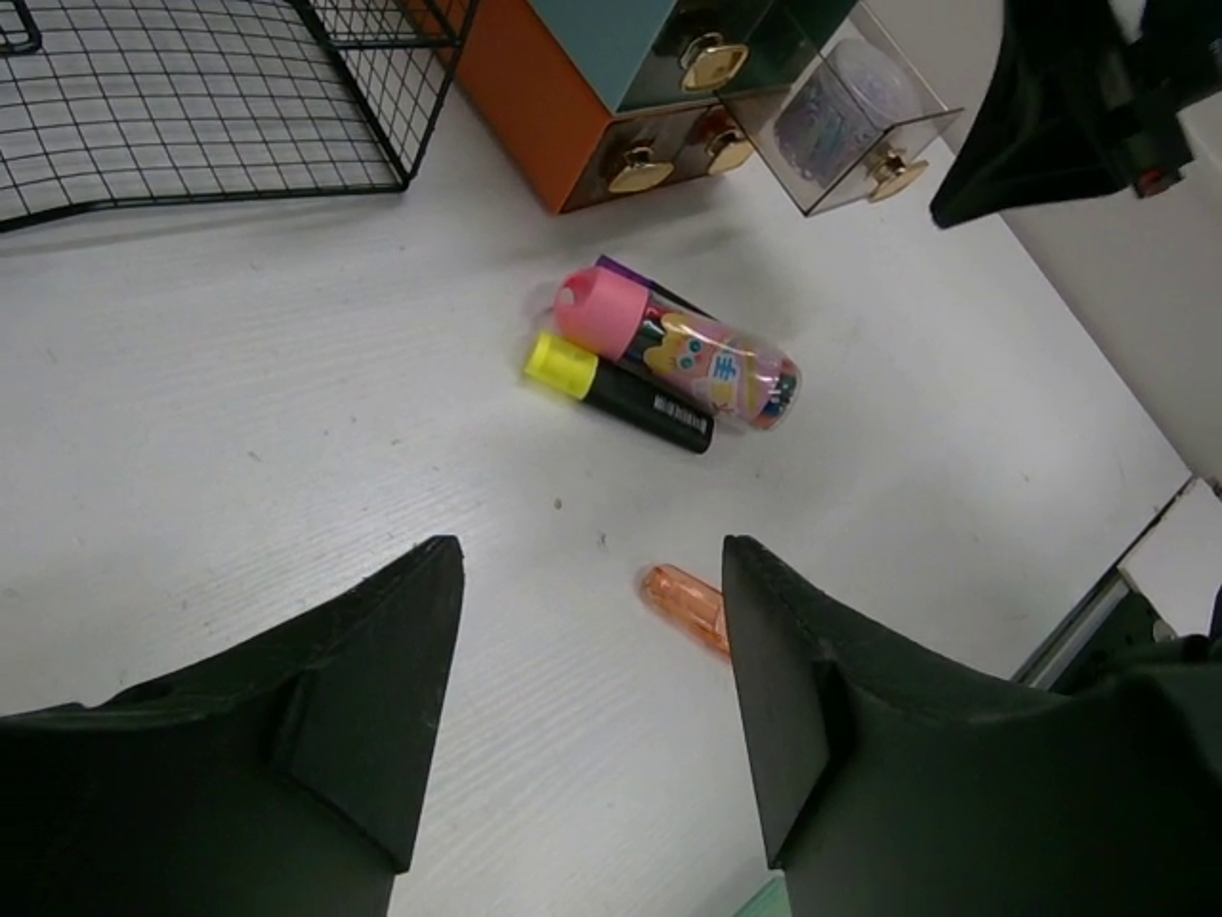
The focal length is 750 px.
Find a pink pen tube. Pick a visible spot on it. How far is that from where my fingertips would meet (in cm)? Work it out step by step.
Where the fingertips would meet: at (586, 551), depth ≈ 14.9 cm
Pink pen tube: at (621, 319), depth ≈ 36.9 cm
Ahead = object depth - fingertip depth = 36.9 - 14.9 = 22.0 cm
Right of the fingertips ≈ 0.8 cm
Down from the fingertips ≈ -9.0 cm
Total distance = √(ahead² + right² + down²) = √(22.0² + 0.8² + (-9.0)²) = 23.8 cm
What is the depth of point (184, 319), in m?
0.308
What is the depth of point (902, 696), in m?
0.067
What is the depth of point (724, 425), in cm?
41.9
